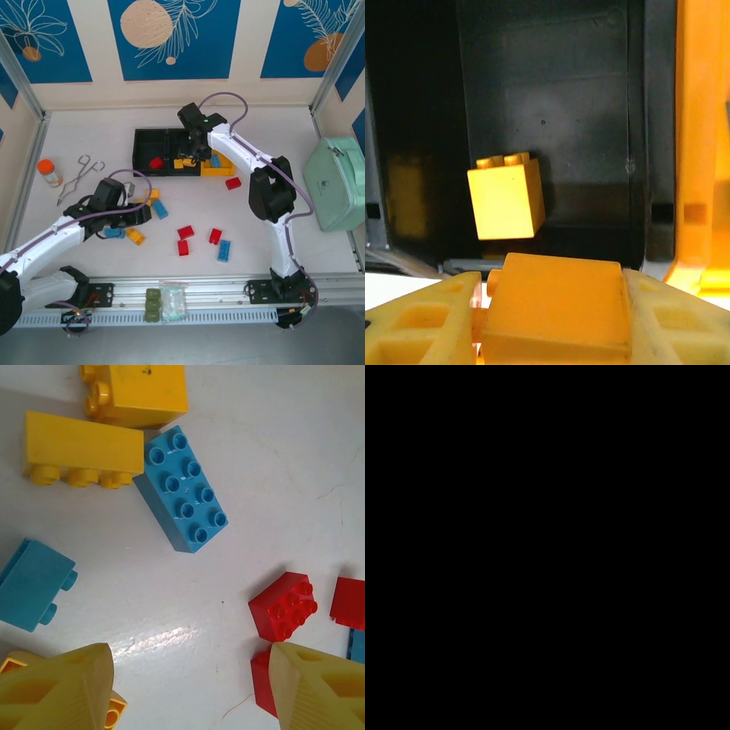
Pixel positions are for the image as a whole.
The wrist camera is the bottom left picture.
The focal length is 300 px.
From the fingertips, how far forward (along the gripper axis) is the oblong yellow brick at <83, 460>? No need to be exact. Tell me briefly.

2 inches from the fingertips.

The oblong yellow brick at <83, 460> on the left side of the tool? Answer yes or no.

yes

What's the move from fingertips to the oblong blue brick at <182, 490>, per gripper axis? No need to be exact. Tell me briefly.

Travel 0 inches left, 1 inch up and 4 inches forward.

